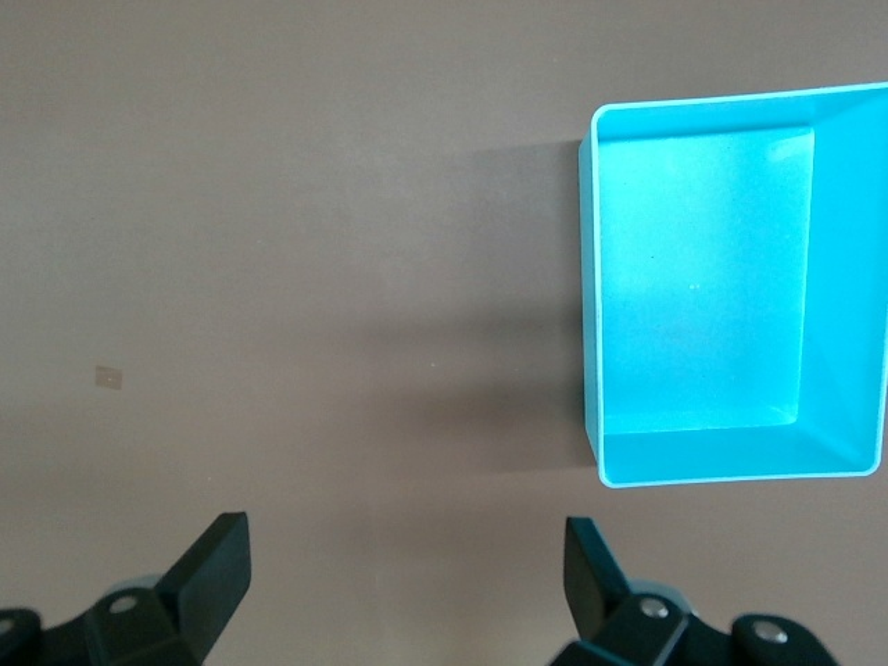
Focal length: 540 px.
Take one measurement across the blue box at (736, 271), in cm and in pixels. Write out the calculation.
Actual span: about 31.9 cm
Edge pixels: (732, 98), (741, 479)
Apparent span = sqrt((741 - 732)^2 + (479 - 98)^2) = 381 px
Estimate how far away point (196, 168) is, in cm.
53.5
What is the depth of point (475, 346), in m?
0.555
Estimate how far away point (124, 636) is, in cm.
9.8
